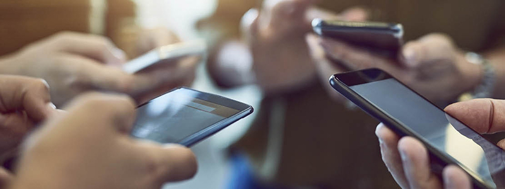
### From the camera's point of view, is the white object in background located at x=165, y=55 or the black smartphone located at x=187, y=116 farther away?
white object in background

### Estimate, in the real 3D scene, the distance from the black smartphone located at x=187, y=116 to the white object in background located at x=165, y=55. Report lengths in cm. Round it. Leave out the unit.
21

